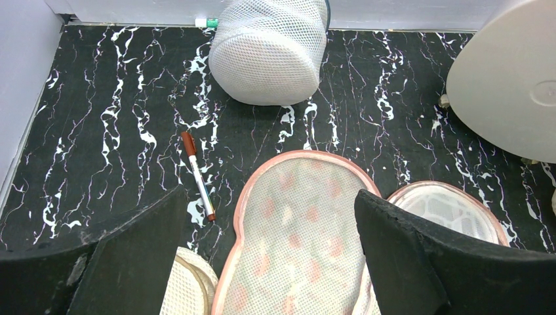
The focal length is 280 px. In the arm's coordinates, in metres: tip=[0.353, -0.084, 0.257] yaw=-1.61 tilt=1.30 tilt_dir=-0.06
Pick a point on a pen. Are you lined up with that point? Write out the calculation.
Pen: pixel (186, 136)
Going straight down, the gripper lands at: (258, 251)
Error right in the picture ≈ -0.112 m
Error up in the picture ≈ 0.162 m
Picture right, in the arm's axes = (cos(yaw), sin(yaw)) = (cos(-1.61), sin(-1.61)) = (-0.039, -0.999)
Picture up, in the arm's axes = (-sin(yaw), cos(yaw)) = (0.999, -0.039)
Move = error right * picture right + error up * picture up = -0.112 * (-0.039, -0.999) + 0.162 * (0.999, -0.039) = (0.166, 0.106) m
Goal = tip + move = (0.353, -0.084) + (0.166, 0.106) = (0.519, 0.022) m
Length of the move = sqrt(0.166^2 + 0.106^2) = 0.197 m
Lined up (within 0.02 m)? 0.197 >= 0.02, so no
